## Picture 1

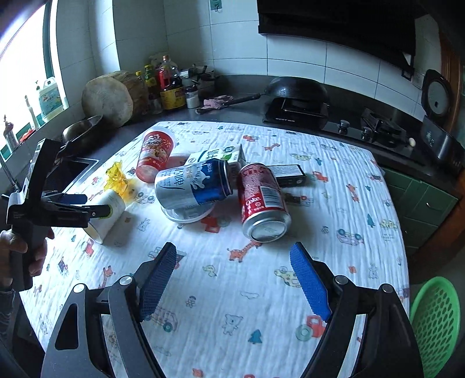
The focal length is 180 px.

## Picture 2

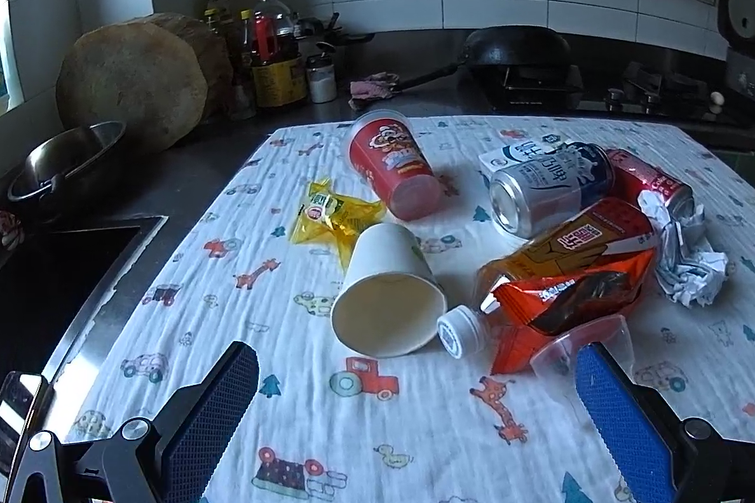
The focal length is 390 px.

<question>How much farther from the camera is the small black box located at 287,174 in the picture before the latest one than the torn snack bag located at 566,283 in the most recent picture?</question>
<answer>12.8 centimeters</answer>
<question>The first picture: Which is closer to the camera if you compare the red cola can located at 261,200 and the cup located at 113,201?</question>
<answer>the red cola can</answer>
